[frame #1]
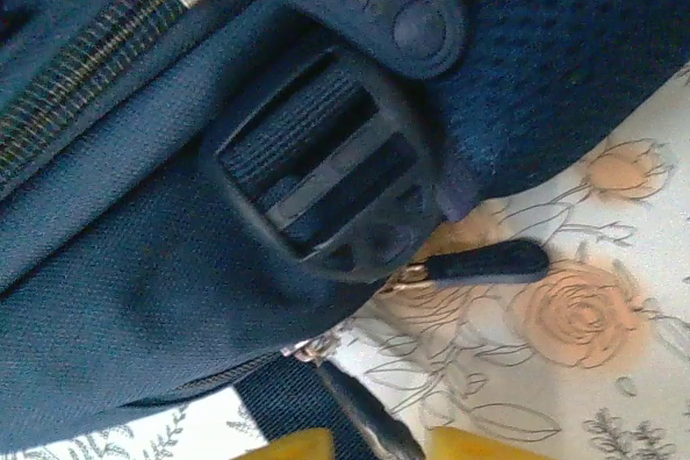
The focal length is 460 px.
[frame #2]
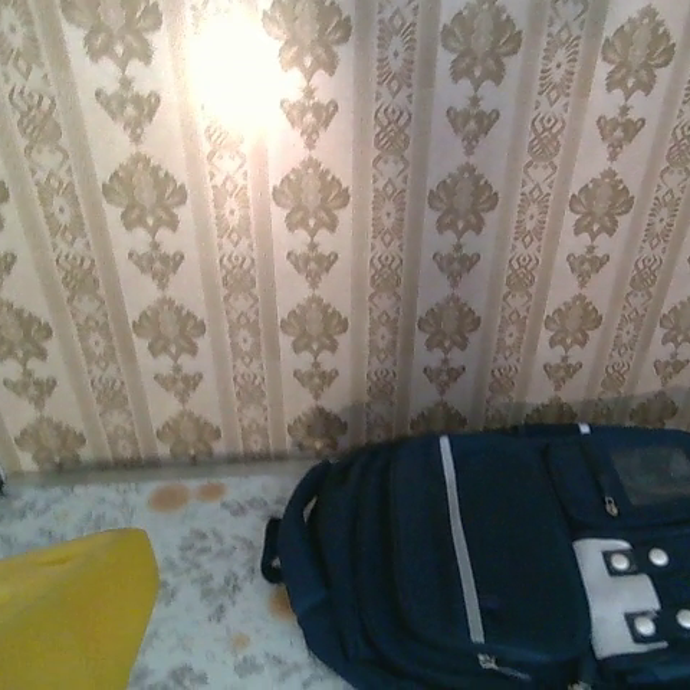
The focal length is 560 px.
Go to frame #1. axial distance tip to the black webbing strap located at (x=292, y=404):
0.029 m.
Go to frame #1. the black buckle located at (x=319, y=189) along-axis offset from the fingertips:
0.007 m.
